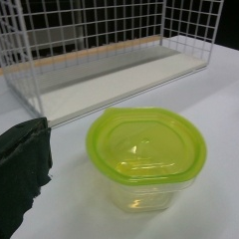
Looking at the picture, what's the actual width of the lime-green lid located at (145, 149), in centimetres?
10.2
